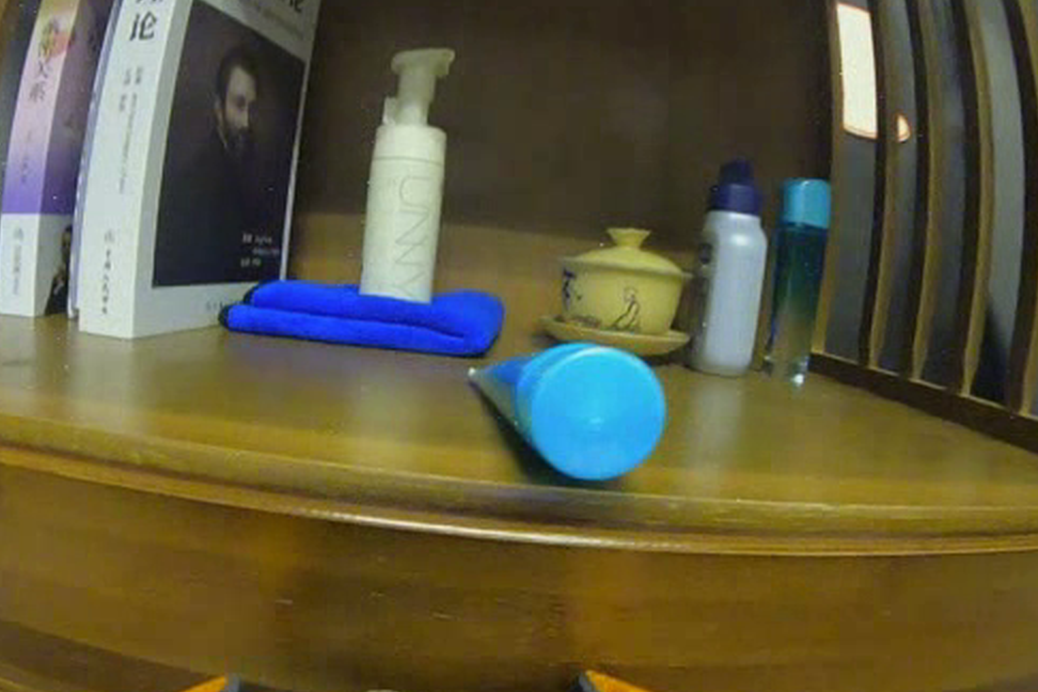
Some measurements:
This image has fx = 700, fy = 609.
(1) A person facing the same way as the camera: which side of the white pump bottle near [409, 144] is the small round blue cap near [590, 411] on for them, right or left?
A) left
B) right
Solution: B)
(2) If the white pump bottle near [409, 144] is pushed straight away from the small round blue cap near [590, 411], which way does the white pump bottle near [409, 144] slide in the image, right or left?
A) left
B) right
Solution: A)
(3) Picture a shutter sliding down over the image from the top. Which gets covered first: the small round blue cap near [590, 411] or the white pump bottle near [409, 144]?
A) the small round blue cap
B) the white pump bottle
Solution: B)
